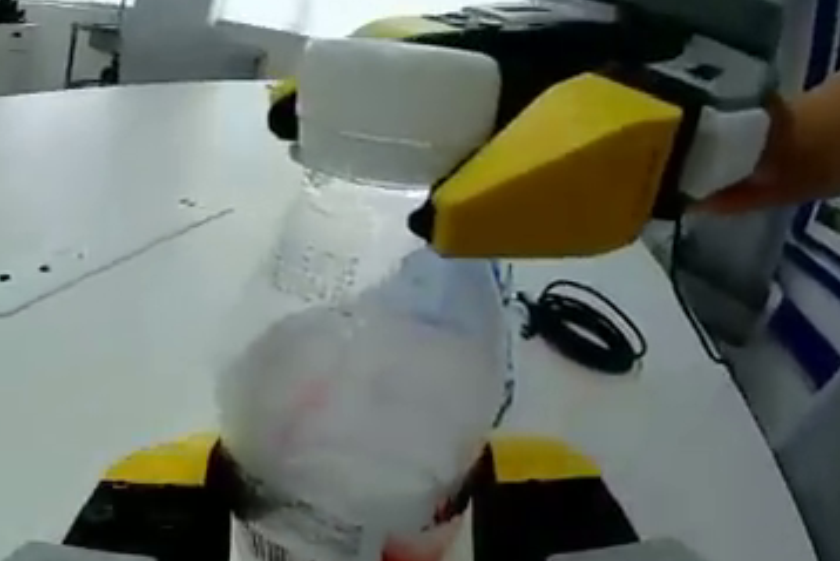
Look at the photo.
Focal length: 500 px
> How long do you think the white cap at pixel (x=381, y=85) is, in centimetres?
around 3.0 centimetres
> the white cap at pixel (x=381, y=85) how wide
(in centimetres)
around 2.1 centimetres
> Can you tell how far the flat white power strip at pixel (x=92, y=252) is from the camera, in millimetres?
around 356 millimetres
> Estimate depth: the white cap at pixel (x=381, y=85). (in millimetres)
around 71 millimetres
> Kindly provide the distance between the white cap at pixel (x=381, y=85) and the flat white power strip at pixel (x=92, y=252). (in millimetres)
around 358 millimetres
